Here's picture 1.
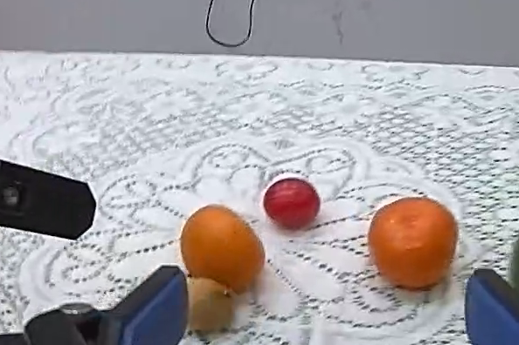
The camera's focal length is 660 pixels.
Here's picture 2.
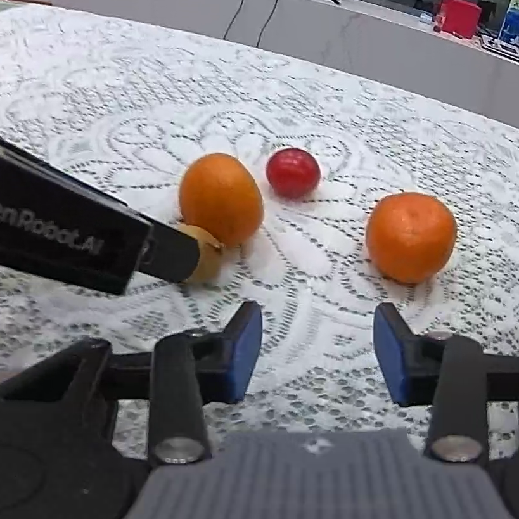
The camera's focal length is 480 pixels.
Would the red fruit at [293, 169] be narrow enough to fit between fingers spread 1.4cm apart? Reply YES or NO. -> NO
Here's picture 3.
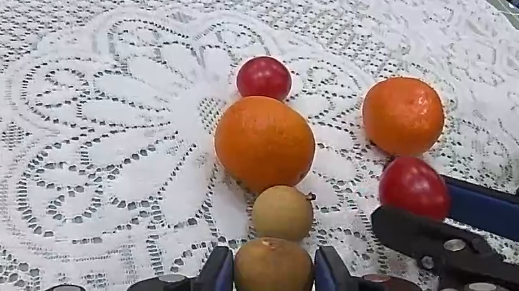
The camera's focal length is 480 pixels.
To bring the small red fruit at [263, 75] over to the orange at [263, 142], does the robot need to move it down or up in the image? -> down
